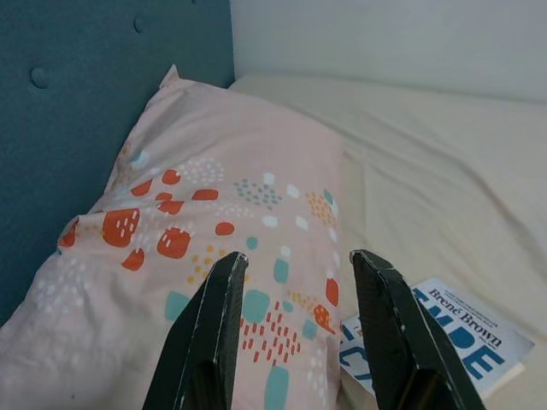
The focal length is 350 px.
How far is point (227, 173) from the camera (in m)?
0.464
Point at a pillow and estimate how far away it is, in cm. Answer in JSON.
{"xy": [220, 171], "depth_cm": 46.6}
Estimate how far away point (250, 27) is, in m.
0.942
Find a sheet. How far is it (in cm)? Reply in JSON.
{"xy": [445, 183], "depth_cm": 68.5}
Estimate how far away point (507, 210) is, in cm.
63.1
